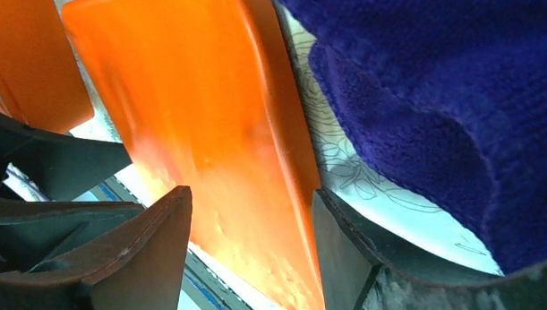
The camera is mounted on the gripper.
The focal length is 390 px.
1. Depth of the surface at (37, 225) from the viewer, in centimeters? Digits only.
21.0
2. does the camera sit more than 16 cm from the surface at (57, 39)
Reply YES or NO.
YES
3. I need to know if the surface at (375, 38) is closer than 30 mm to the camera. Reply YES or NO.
NO
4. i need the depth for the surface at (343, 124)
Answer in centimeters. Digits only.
12.0
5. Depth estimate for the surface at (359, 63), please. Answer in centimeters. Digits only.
7.3
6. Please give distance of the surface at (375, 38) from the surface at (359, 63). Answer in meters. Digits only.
0.005
